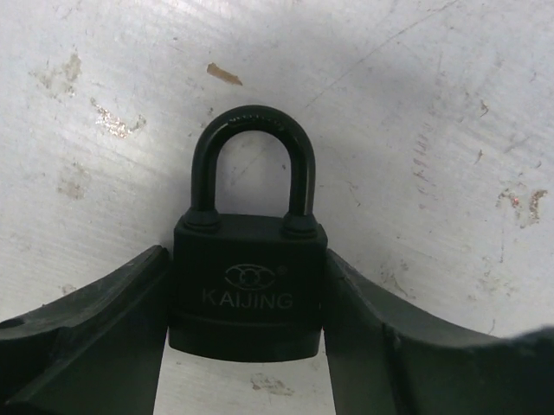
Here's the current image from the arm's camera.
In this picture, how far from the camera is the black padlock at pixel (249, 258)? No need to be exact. 13 centimetres.
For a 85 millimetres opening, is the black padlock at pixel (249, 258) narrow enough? Yes.
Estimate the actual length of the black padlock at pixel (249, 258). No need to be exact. 9 centimetres.
